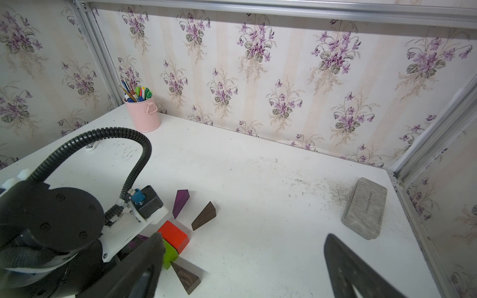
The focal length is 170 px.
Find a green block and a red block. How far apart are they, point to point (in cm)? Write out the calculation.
Green block: at (171, 255), depth: about 32.4 cm
Red block: at (174, 236), depth: about 34.5 cm
Offset in the image plane: about 2.4 cm
Depth offset = 34.5 - 32.4 = 2.1 cm
Straight-line distance = sqrt(offset in the image plane^2 + depth offset^2) = sqrt(2.4^2 + 2.1^2) = 3.2 cm
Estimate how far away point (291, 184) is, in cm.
50.1
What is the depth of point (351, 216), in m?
0.401
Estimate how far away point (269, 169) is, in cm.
54.0
